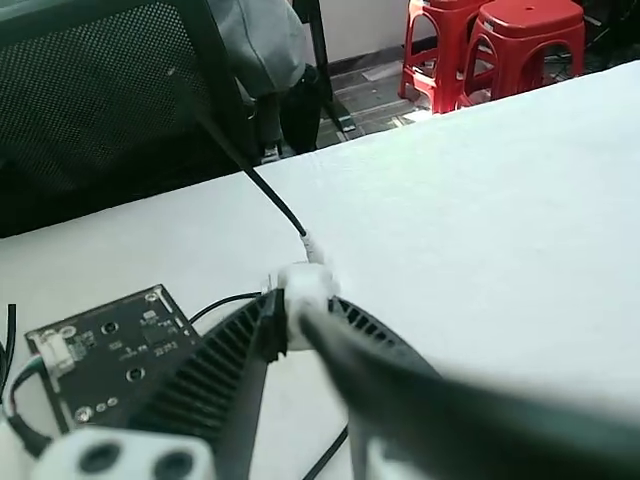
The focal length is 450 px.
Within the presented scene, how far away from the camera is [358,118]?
1521mm

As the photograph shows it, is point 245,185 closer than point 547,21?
Yes

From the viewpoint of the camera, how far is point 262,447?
0.864ft

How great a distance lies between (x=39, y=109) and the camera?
0.466 meters

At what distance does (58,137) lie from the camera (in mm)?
493

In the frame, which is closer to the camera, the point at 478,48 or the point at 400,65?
the point at 478,48

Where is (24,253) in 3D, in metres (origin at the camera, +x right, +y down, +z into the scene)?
(-0.274, 0.018, 0.431)

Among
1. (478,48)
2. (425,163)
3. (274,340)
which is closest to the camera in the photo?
(274,340)

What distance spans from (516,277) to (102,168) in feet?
1.513

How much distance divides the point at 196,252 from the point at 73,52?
241mm

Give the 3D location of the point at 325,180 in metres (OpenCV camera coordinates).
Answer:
(0.011, -0.051, 0.432)

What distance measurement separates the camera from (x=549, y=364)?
0.881 feet

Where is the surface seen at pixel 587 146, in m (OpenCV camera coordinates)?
(0.240, -0.077, 0.402)

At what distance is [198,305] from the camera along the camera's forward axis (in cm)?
34.7

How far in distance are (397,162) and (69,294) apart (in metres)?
0.312

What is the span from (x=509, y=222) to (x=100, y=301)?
331mm

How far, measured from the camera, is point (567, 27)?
1054 millimetres

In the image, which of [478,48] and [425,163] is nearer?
[425,163]

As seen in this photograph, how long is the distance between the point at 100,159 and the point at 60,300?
21.1cm

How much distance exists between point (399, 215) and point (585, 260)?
0.451 feet

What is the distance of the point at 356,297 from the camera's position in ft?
1.074

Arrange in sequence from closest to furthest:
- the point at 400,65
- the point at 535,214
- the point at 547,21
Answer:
1. the point at 535,214
2. the point at 547,21
3. the point at 400,65

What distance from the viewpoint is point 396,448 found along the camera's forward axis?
76 mm
